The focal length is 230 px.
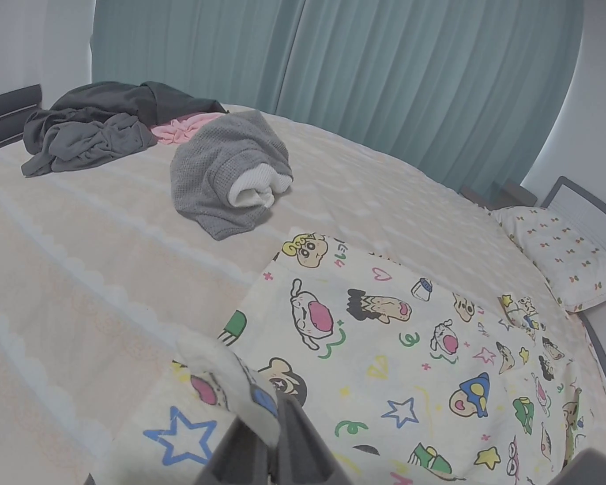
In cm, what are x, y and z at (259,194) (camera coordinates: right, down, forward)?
(-4.8, -5.4, 25.4)

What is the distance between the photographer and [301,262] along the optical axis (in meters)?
0.221

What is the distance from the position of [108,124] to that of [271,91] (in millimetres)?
1199

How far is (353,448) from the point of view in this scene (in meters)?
0.096

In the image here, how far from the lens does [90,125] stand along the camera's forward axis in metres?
0.265

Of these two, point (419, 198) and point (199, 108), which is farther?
point (419, 198)

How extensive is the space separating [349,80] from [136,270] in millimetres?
1491

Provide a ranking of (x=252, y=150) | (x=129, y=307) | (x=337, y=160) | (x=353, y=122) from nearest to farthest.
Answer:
(x=129, y=307), (x=252, y=150), (x=337, y=160), (x=353, y=122)

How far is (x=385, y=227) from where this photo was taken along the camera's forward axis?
36.4cm

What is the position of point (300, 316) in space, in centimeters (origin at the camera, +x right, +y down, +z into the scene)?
(-0.1, 5.5, 16.5)

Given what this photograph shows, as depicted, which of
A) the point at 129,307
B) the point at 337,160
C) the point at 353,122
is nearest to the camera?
the point at 129,307

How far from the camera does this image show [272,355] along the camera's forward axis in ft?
0.435

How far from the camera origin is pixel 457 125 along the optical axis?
48.34 inches

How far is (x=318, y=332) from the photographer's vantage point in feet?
0.526

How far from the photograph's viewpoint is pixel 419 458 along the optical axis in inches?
3.87

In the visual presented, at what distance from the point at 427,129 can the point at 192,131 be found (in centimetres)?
137.2

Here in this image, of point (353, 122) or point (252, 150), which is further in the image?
point (353, 122)

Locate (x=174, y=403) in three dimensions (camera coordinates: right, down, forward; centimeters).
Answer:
(-6.4, 8.0, 8.6)

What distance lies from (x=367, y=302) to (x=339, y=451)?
0.413 ft

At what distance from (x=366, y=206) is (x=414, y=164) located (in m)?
1.256

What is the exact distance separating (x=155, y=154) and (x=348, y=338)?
0.426 meters

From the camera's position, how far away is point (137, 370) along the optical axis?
3.85 inches
